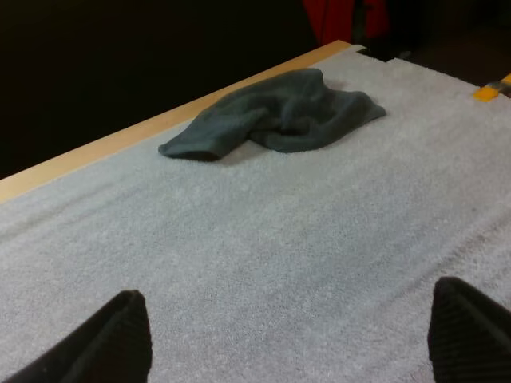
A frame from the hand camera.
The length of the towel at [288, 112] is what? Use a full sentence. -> From one end to the other, the towel at [288, 112] is roughly 27.0 cm.
